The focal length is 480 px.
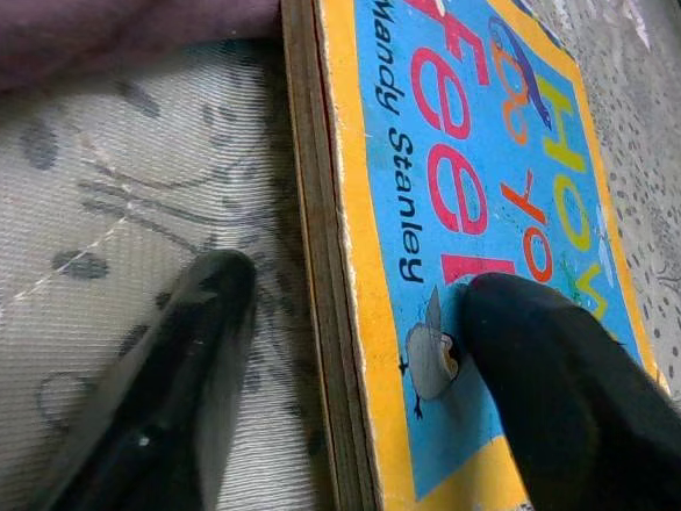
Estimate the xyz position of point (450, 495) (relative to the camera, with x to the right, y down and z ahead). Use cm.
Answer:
(2.1, 4.5, 8.9)

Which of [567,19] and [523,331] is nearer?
[523,331]

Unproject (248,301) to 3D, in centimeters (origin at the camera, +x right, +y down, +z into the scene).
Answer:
(-1.7, 0.8, 8.7)

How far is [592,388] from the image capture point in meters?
0.062

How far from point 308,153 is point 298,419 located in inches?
2.14

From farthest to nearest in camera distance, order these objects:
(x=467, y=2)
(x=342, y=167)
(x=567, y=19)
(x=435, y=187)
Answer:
(x=567, y=19) > (x=467, y=2) > (x=435, y=187) > (x=342, y=167)

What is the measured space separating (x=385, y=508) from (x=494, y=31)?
0.497ft

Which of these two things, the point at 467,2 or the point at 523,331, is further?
the point at 467,2

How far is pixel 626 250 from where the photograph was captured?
195 millimetres

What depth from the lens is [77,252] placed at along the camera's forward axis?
3.23 inches

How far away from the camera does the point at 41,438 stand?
71 mm

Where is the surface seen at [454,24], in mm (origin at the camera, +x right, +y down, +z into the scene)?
(34, -68, 140)

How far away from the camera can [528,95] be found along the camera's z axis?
0.167 metres

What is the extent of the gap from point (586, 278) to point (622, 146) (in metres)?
0.126

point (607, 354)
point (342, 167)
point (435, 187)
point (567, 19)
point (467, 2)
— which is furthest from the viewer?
point (567, 19)

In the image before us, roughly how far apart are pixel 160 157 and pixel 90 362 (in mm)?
41

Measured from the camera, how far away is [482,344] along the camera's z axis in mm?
94

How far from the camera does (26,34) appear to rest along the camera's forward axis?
2.33 inches

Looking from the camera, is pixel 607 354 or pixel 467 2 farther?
pixel 467 2

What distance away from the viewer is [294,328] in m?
0.101

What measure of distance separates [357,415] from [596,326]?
0.136 feet

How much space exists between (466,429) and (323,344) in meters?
0.036

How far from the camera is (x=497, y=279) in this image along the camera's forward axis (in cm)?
10.1
